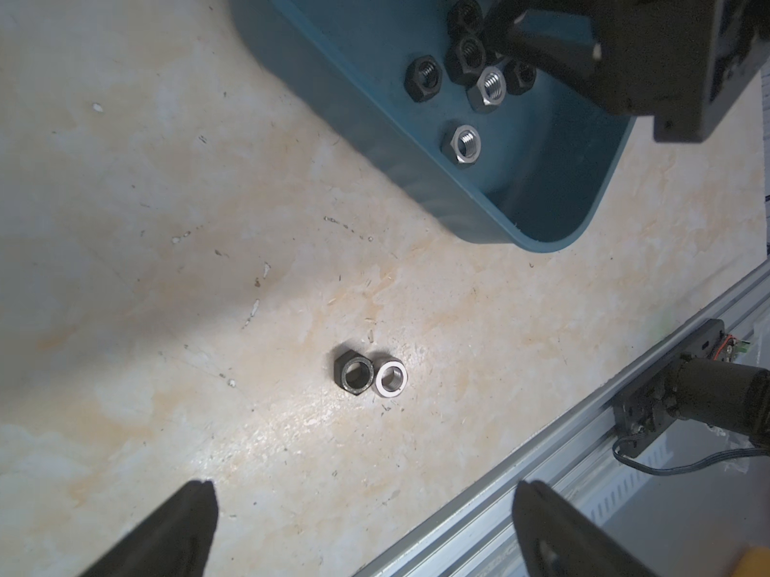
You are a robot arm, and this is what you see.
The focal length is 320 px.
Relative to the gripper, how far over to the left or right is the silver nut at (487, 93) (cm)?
9.5 cm to the right or so.
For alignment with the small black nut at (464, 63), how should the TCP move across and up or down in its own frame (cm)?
Go 7.2 cm to the right and 12.5 cm up.
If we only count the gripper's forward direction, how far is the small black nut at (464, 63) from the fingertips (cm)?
19.3 cm forward.
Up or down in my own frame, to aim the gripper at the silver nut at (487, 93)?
To aim directly at the silver nut at (487, 93), the end effector must shift, in its own frame, up.
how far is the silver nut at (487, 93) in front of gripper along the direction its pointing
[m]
It's 0.210 m.
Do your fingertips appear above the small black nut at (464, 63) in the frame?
No.
